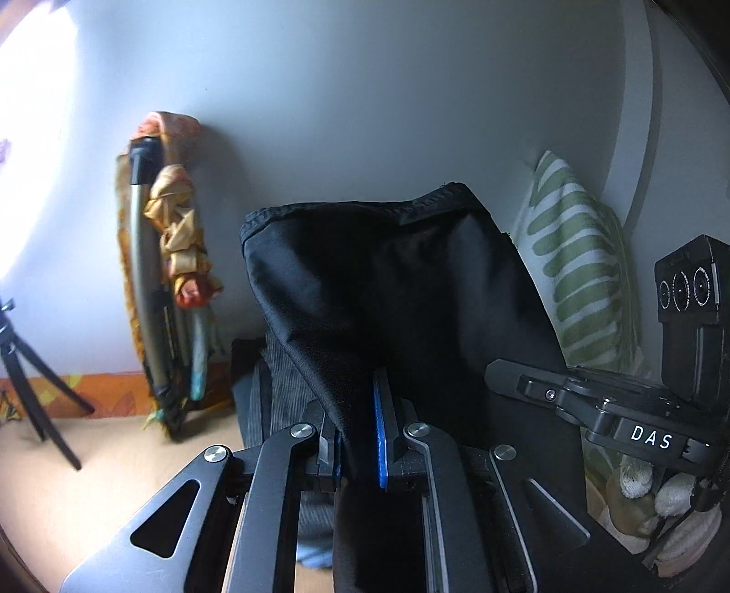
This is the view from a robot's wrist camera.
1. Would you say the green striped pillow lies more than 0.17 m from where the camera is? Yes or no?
yes
